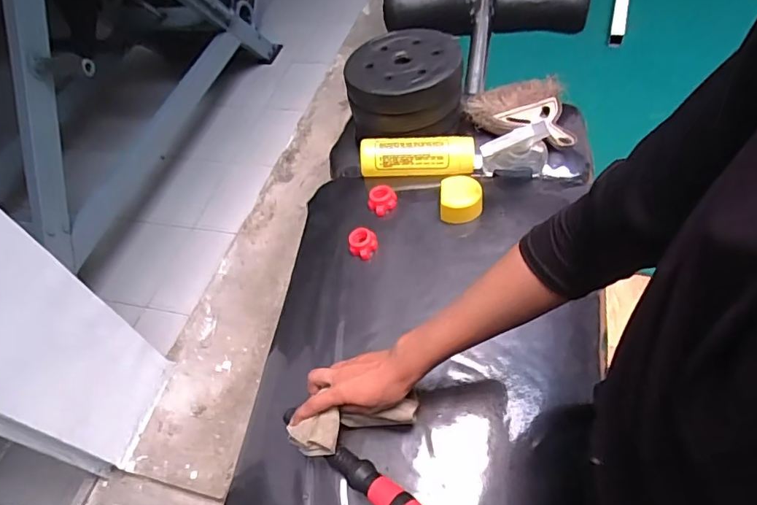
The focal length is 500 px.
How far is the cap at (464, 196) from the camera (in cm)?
72.6
